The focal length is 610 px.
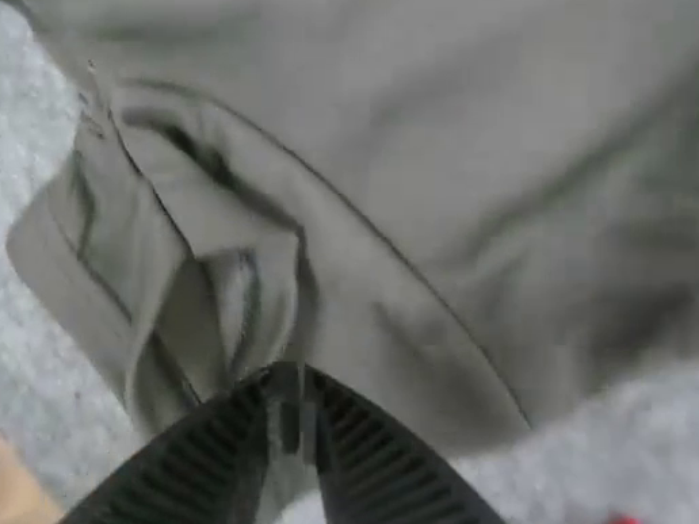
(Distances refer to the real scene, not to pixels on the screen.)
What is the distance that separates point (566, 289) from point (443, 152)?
54 millimetres

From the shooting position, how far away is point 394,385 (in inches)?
7.12

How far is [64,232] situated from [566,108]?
0.14 metres

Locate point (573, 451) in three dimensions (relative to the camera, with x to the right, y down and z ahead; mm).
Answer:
(72, 61, 197)

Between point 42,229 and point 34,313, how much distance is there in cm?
2.7

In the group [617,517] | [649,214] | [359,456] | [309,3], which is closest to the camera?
[359,456]

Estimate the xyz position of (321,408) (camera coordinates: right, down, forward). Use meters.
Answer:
(-0.005, 0.028, 0.117)

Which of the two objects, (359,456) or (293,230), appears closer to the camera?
(359,456)

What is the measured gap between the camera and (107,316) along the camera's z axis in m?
0.17

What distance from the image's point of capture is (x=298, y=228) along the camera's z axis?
16.5 centimetres

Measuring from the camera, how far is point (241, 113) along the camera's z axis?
0.15 metres

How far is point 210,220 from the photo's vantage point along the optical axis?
15.7cm

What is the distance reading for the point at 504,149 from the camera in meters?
0.16

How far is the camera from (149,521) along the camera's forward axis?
84mm

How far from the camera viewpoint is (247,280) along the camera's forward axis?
0.17 m

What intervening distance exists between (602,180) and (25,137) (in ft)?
0.49

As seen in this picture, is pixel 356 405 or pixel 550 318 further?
pixel 550 318

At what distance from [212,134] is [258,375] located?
6.5cm

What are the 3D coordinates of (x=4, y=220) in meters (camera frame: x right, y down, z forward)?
(-0.093, -0.011, 0.164)

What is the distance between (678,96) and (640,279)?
50 millimetres

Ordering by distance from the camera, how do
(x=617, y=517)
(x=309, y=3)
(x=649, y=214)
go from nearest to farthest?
(x=309, y=3) < (x=649, y=214) < (x=617, y=517)

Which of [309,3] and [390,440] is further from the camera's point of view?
[309,3]

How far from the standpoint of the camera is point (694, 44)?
15.1cm
